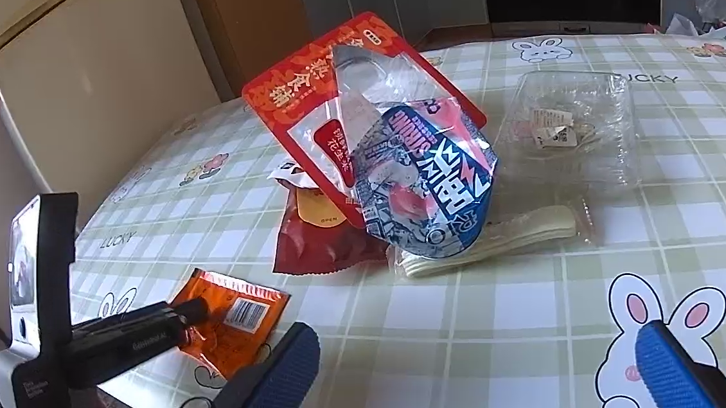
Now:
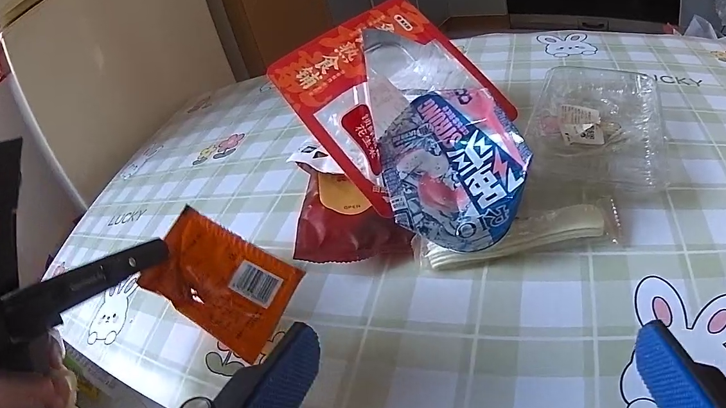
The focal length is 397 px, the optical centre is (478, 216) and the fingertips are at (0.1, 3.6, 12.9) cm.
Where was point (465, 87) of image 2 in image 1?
[434, 97]
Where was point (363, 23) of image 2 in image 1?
[333, 40]
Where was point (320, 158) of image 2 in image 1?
[298, 173]
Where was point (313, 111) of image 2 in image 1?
[287, 128]
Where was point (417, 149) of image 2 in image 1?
[388, 160]
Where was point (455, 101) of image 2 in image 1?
[424, 111]
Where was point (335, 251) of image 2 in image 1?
[313, 263]
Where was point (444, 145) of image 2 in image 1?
[413, 155]
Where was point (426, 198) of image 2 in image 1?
[397, 208]
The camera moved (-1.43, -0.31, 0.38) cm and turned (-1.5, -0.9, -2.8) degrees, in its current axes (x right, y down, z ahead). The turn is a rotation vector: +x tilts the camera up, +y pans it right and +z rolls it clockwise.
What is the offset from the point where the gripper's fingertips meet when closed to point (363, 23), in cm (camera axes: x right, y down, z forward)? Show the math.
Same point in image 1: (333, 40)
Lens distortion: too large to triangulate
Estimated depth ≈ 26.5 cm
Right of the camera ≈ -8.7 cm
Down from the camera ≈ -14.6 cm
From the fingertips = (right, down, depth) - fingertips = (-8.7, -14.6, 26.5) - (0.1, 3.6, 12.9) = (-8.8, -18.2, 13.6) cm
Between the fingers? no
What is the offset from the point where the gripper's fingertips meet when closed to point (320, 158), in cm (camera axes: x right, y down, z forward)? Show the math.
Same point in image 1: (298, 173)
Lens distortion: too large to triangulate
Estimated depth ≈ 29.7 cm
Right of the camera ≈ -12.6 cm
Down from the camera ≈ -4.7 cm
From the fingertips = (right, down, depth) - fingertips = (-12.6, -4.7, 29.7) - (0.1, 3.6, 12.9) = (-12.7, -8.3, 16.8) cm
Between the fingers? no
